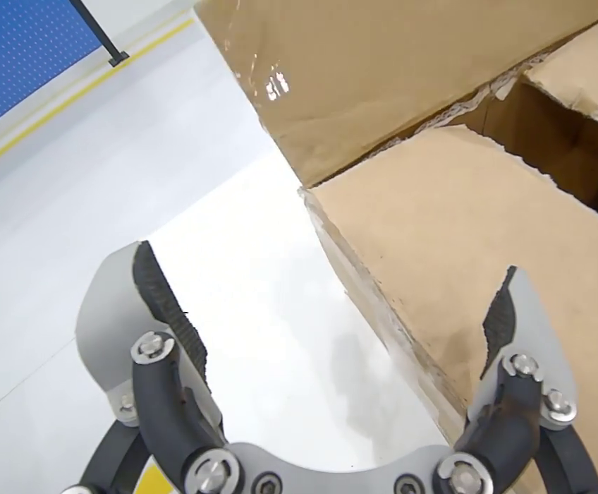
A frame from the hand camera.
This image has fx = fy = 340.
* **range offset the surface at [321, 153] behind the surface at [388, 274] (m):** 0.05
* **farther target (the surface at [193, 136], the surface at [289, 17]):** surface at [193, 136]
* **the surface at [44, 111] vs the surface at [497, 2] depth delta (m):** 2.08
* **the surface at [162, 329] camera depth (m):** 0.08
